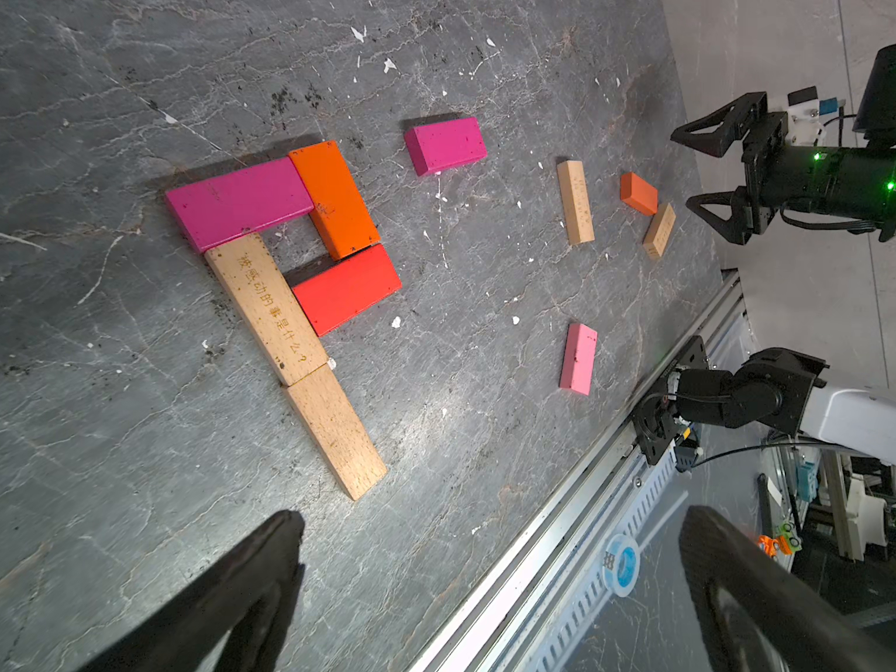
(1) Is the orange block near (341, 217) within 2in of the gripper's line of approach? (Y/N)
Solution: N
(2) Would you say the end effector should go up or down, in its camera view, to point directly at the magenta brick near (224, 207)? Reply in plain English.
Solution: Move up in the image.
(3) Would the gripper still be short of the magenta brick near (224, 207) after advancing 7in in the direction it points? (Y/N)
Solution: N
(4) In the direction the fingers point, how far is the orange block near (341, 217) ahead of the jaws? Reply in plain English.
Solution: That'd be 6.7in.
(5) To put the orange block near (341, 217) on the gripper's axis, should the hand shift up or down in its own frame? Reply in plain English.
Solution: Move the gripper up.
